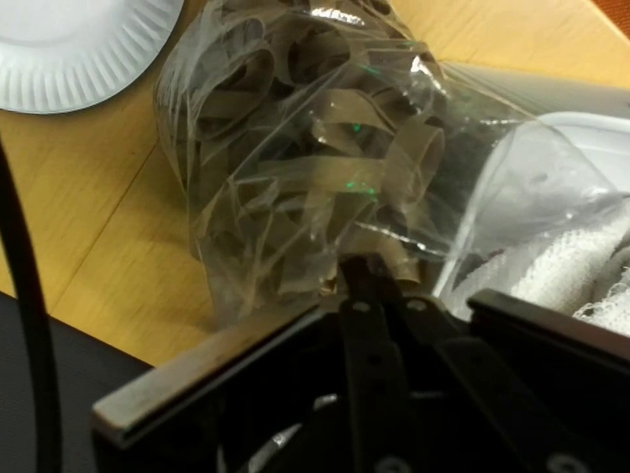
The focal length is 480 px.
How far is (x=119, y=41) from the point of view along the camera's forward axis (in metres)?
0.311

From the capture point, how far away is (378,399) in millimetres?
83

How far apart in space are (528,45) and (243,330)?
30.7 centimetres

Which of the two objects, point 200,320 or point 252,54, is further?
point 200,320

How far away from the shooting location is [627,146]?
36.1cm

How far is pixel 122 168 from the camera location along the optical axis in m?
0.368

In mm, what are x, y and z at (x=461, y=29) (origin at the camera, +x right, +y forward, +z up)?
(95, 323, 136)

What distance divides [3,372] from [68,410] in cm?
7.1

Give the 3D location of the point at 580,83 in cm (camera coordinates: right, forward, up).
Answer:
(16.7, 31.8, 9.7)

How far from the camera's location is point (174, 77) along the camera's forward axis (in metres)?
0.271

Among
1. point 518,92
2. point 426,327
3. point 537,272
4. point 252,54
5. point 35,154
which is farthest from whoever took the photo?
point 35,154

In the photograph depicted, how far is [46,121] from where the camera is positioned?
1.136ft

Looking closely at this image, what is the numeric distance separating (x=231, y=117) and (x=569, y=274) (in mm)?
237

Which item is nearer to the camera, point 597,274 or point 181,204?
point 597,274

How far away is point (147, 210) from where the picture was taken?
1.273 feet

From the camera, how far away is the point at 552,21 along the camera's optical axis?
32.3cm

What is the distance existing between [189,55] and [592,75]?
0.270m

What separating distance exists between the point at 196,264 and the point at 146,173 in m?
0.091

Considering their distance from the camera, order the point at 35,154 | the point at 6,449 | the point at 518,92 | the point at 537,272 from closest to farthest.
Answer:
1. the point at 518,92
2. the point at 537,272
3. the point at 35,154
4. the point at 6,449

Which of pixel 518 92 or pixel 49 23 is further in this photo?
pixel 49 23

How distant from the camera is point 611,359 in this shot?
10.4cm

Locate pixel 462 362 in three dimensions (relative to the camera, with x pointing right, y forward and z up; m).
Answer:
(0.029, 0.096, -0.025)

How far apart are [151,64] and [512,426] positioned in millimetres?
323
